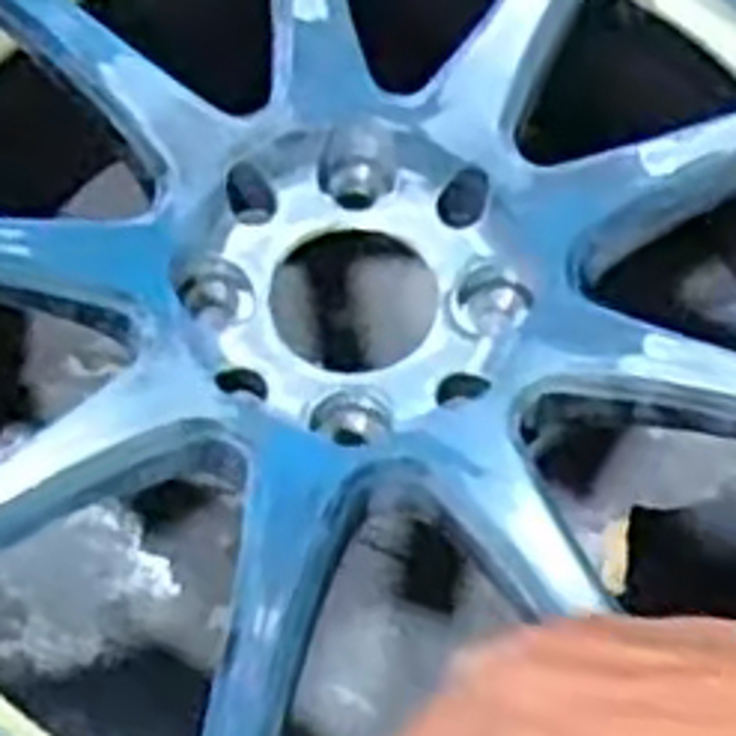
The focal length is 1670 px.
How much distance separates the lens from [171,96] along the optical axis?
22.81 inches

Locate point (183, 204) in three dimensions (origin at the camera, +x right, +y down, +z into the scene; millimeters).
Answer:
(-64, -57, 576)

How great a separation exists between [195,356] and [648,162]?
16.9 centimetres

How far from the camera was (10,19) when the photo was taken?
0.588 m

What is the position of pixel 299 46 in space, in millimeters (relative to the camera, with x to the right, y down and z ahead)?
(-24, -114, 586)

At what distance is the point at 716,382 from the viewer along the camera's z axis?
532mm

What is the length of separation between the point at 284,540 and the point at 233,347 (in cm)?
8.0

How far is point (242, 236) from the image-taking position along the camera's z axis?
0.585 meters

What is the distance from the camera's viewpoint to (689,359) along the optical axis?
53.4 cm

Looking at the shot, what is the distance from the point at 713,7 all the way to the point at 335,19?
0.151m

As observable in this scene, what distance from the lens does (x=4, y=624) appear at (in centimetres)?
69.0

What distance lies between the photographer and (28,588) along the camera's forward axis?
2.290ft

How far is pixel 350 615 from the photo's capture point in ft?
2.328

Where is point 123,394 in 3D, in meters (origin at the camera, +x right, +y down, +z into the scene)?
(-0.080, 0.009, 0.538)

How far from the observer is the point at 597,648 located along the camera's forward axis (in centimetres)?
42.1
